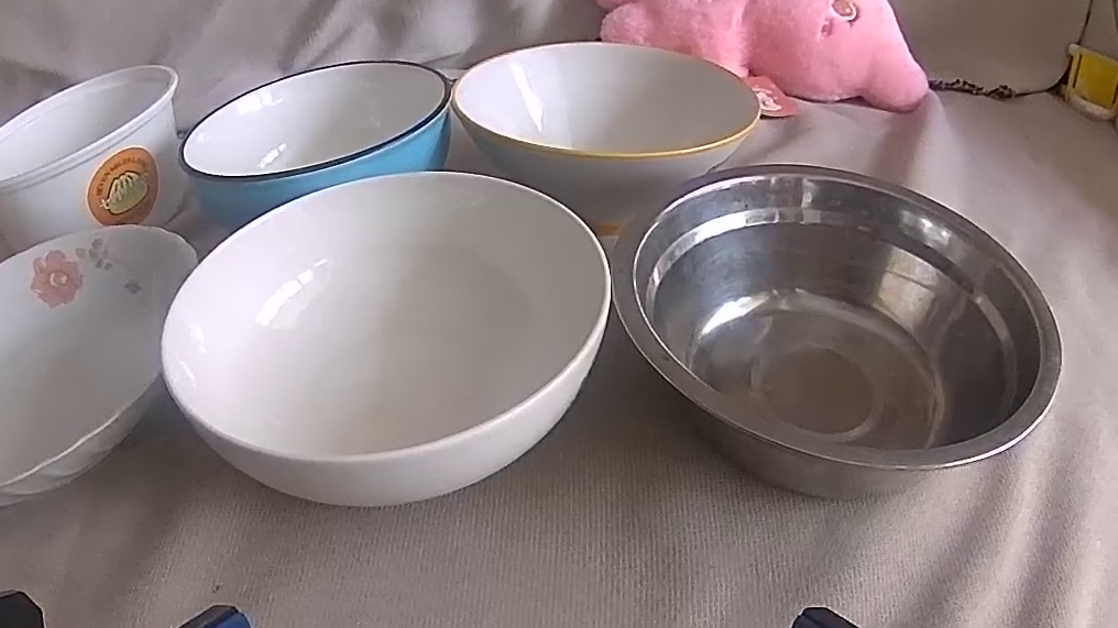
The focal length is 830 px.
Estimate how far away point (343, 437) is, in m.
0.301
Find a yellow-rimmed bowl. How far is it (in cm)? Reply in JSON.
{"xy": [605, 112], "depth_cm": 44.0}
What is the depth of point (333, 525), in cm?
29.0
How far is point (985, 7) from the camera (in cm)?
58.4
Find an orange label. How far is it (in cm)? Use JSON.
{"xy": [122, 188], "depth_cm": 40.3}
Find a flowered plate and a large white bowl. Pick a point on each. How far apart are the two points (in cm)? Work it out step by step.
Flowered plate: pixel (11, 360), depth ≈ 36.8 cm
Large white bowl: pixel (385, 332), depth ≈ 33.0 cm
Difference across the image ≈ 21.0 cm
Depth difference = 36.8 - 33.0 = 3.8 cm
Distance = √(difference across the image² + depth difference²) = √(21.0² + 3.8²) = 21.3 cm
